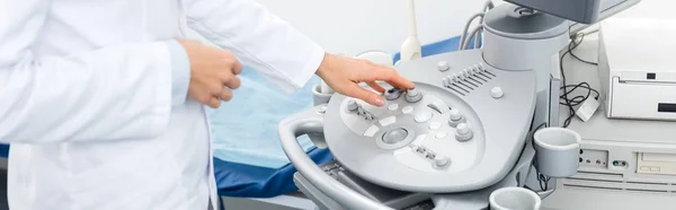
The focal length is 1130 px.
| further back: the surface at <238, 160> or the ultrasound control panel seen at <436, 125> | The surface at <238, 160> |
| the surface at <649, 46> range from camera | 2.5m |
| the surface at <623, 59> depth estimate | 2.4m |
